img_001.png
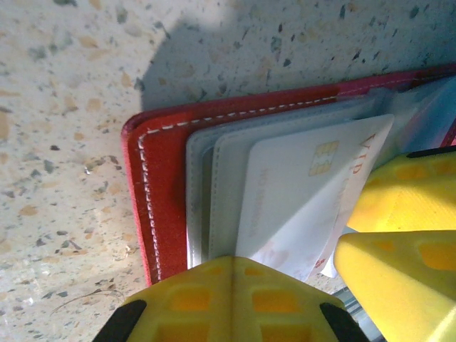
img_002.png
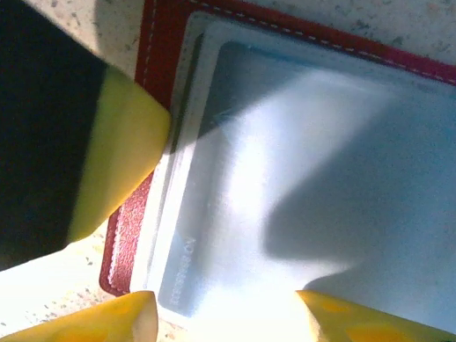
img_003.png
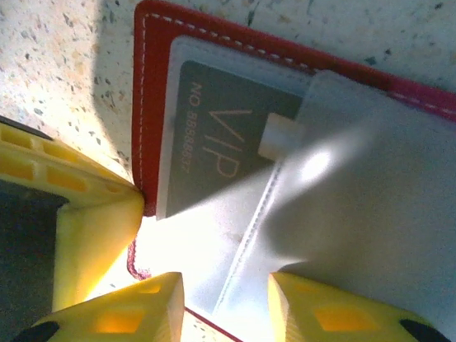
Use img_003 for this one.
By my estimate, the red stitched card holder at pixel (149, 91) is 8.3 cm from the camera.
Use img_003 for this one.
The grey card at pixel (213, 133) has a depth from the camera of 7.7 cm.
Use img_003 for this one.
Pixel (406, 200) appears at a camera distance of 6.3 cm.
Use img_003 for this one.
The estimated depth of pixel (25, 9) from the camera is 9.8 cm.
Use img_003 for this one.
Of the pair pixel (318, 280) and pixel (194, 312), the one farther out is pixel (194, 312).
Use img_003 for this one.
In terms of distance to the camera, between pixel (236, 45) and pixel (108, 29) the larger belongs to pixel (108, 29).
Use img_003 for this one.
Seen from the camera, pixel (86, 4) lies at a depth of 8.7 cm.
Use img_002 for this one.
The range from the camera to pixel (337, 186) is 8.6 cm.
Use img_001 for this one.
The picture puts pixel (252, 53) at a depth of 6.3 cm.
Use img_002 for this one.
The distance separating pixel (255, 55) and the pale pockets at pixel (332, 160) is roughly 3.1 cm.
